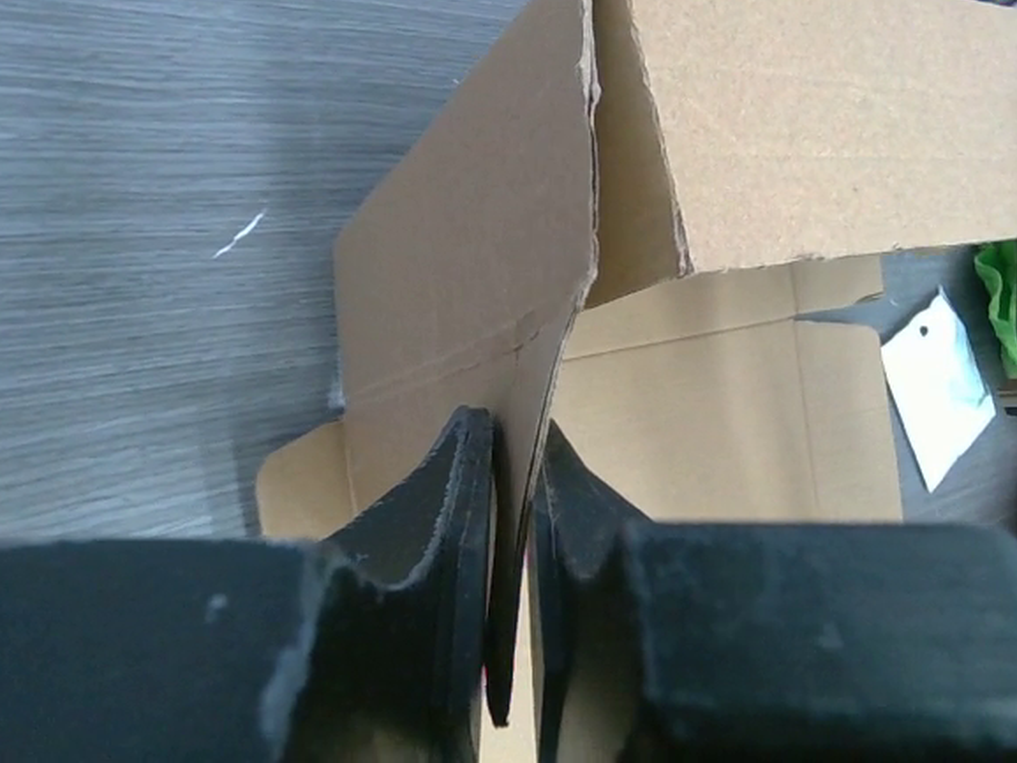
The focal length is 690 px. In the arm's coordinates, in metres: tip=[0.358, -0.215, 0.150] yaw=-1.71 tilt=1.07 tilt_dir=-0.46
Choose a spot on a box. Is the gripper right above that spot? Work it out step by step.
Box: pixel (682, 162)
Where the gripper would land: (400, 425)
Offset right in the picture ~ 0.003 m
Offset up in the picture ~ 0.043 m
Picture right, in the arm's axes = (cos(yaw), sin(yaw)) = (cos(-1.71), sin(-1.71)) = (-0.139, -0.990)
Picture up, in the arm's axes = (-sin(yaw), cos(yaw)) = (0.990, -0.139)
Move = offset right * picture right + offset up * picture up = 0.003 * (-0.139, -0.990) + 0.043 * (0.990, -0.139) = (0.042, -0.009) m
New position = tip + move = (0.358, -0.215) + (0.042, -0.009) = (0.400, -0.224) m
Distance to move = sqrt(0.042**2 + (-0.009)**2) = 0.043 m
Lined up (within 0.02 m)? 0.043 >= 0.02, so no
